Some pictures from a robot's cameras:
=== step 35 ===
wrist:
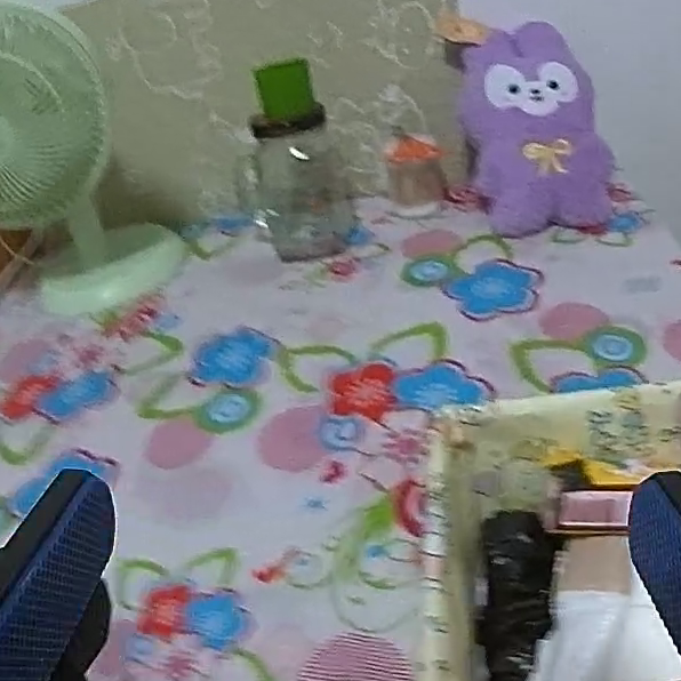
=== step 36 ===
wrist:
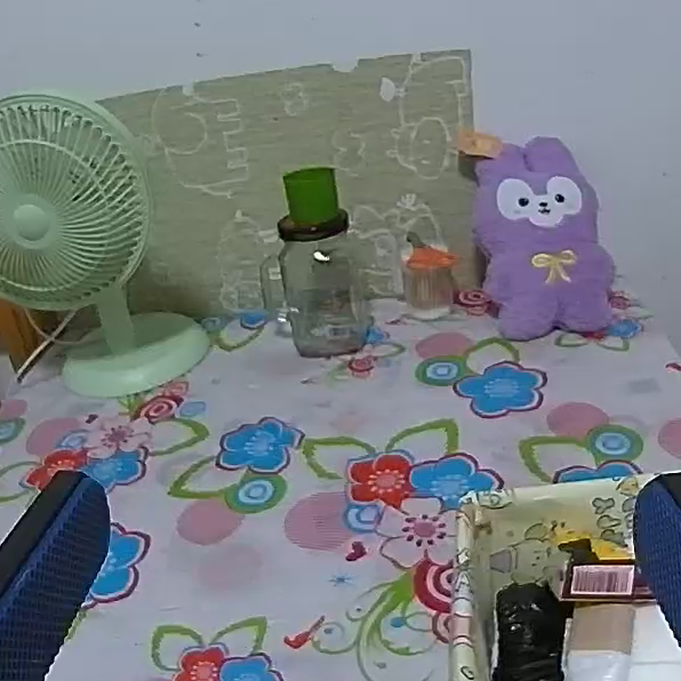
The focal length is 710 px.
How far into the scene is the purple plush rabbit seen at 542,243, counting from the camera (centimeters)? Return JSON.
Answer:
{"result_cm": 69.9}
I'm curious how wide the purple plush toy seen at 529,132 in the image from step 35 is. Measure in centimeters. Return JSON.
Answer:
{"result_cm": 13.4}
